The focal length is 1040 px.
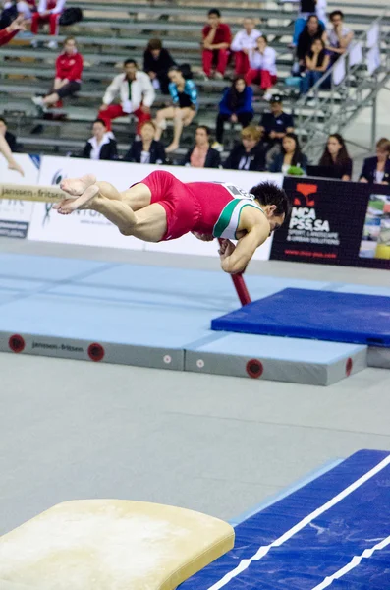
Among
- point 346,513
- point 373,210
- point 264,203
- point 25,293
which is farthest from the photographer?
point 373,210

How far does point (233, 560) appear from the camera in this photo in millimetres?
4152

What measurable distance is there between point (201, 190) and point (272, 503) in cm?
233

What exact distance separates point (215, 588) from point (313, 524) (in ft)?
2.56

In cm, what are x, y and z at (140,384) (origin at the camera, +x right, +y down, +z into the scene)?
(-38, 63, 733)

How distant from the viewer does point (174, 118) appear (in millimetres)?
14242

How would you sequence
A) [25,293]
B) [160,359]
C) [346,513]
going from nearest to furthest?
[346,513], [160,359], [25,293]

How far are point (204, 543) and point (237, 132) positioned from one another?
11.4 metres

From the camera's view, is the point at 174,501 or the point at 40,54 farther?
the point at 40,54

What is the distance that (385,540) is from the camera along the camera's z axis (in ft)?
14.3

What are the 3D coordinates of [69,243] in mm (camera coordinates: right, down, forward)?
(-1451, -595, 12047)

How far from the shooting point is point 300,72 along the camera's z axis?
14.9m

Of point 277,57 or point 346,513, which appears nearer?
point 346,513

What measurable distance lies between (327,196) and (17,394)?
16.8 ft

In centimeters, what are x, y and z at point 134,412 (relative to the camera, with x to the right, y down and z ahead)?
(-39, 75, 671)

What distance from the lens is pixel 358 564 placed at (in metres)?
4.12

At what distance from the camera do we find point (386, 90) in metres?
16.1

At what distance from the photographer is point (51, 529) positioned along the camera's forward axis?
4.07 m

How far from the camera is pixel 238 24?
16.4 m

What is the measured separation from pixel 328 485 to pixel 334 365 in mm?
2352

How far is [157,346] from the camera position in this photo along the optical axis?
7641 mm

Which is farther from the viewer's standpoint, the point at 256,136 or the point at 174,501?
the point at 256,136

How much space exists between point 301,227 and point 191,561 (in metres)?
7.66
